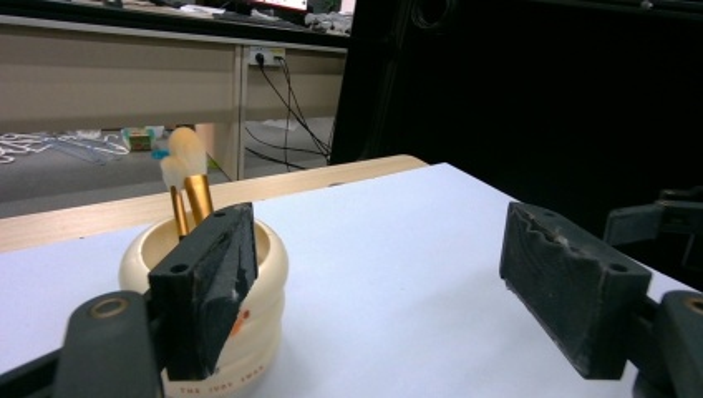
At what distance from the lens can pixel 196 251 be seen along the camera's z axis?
7.3 cm

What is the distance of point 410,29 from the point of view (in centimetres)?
136.3

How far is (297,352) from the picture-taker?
0.29 metres

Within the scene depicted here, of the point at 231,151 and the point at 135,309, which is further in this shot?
the point at 231,151

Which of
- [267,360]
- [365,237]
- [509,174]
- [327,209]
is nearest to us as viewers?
[267,360]

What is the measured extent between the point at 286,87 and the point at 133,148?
0.99 metres

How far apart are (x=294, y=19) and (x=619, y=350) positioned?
2053mm

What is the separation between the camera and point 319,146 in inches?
94.75

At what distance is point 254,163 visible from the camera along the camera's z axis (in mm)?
2096

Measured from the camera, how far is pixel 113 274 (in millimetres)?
327

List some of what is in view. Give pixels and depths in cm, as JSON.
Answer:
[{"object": "cream ringed holder", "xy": [266, 274], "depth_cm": 22.4}]

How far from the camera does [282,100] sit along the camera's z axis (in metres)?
1.72

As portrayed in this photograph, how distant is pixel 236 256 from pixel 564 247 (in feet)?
0.24

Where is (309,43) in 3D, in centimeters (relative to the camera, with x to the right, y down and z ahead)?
(-14.6, -53.8, 123.9)

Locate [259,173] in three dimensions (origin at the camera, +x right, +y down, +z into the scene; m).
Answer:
(-0.511, -0.146, 1.997)

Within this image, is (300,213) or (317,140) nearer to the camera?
(300,213)

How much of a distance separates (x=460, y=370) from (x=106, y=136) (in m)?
2.44

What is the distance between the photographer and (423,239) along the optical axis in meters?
0.47
